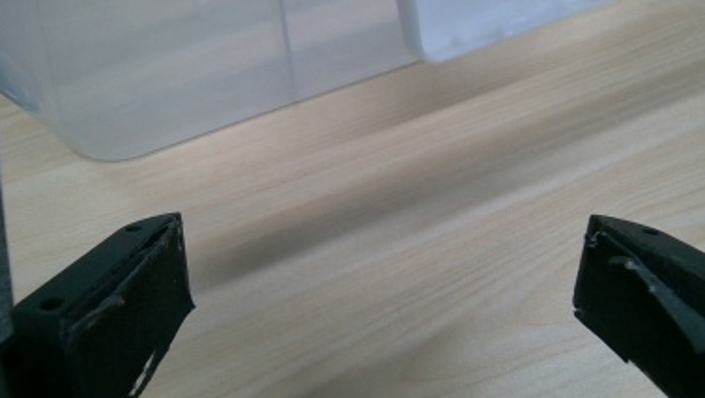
* **viewer distance to the spot at (309,180):** 157 mm
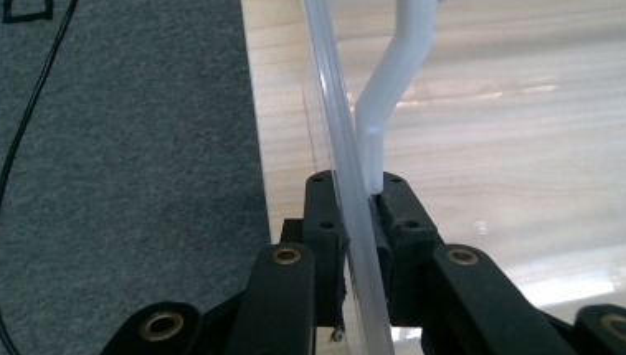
* **viewer distance to the spot at (468,268):** 70 mm
